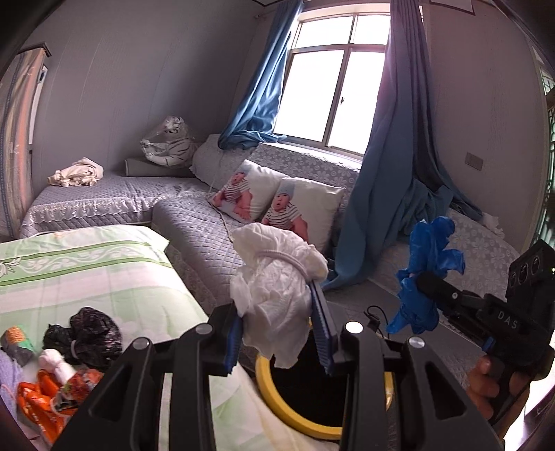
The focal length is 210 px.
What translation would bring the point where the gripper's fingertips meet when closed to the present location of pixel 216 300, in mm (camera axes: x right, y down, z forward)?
(-208, 186, 552)

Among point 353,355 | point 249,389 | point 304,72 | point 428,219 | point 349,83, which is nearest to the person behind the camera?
point 353,355

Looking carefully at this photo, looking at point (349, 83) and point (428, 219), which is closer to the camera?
point (428, 219)

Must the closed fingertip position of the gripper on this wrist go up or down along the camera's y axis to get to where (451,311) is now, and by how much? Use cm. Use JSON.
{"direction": "down", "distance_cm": 2.8}

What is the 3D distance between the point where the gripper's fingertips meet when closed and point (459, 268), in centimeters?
16.7

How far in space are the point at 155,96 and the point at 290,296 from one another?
7.904 feet

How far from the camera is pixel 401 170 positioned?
90.1 cm

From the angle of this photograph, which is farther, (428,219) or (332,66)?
(332,66)

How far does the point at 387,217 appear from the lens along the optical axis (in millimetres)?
876

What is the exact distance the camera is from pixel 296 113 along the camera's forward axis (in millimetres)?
1802

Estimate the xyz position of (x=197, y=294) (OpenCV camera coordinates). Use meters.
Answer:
(-0.312, 0.227, 0.772)

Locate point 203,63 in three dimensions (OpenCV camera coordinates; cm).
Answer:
(-82.9, -192.8, 170.0)

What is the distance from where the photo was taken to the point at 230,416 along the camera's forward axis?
0.19 meters

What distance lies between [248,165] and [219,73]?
63.09 inches

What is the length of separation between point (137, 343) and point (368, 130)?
176.0cm

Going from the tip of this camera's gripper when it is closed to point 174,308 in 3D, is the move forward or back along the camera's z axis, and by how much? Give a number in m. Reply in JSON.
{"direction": "forward", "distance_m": 0.208}

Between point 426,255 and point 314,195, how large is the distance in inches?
35.02

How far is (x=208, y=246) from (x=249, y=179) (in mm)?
596

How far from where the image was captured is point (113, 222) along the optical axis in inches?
40.19

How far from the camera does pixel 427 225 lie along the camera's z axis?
0.16 m

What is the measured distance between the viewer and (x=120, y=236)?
465 mm

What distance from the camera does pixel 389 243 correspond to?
33.34 inches

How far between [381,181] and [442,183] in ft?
1.22

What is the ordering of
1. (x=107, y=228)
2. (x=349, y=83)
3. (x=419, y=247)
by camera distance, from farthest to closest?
(x=349, y=83) → (x=107, y=228) → (x=419, y=247)

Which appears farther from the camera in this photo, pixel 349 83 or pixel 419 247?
pixel 349 83

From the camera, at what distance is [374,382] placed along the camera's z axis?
0.05 meters

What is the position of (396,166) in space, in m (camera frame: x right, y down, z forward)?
(0.598, -0.349, 0.912)
